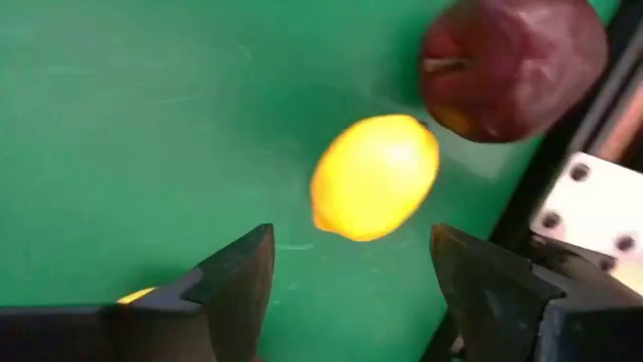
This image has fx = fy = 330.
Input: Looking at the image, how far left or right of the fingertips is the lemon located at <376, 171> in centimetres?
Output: right 1.0 centimetres
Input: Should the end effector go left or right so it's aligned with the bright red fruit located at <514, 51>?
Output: right
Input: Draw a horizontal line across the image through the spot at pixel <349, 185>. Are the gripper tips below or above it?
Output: below
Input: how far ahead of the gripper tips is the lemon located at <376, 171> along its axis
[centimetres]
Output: about 3.6 centimetres
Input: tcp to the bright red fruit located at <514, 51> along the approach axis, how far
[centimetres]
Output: about 3.1 centimetres
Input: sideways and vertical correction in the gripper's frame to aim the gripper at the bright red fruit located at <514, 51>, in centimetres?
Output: right 5.7 centimetres, up 5.9 centimetres
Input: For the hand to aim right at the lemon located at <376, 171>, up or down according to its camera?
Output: up
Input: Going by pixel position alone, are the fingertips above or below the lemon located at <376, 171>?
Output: below
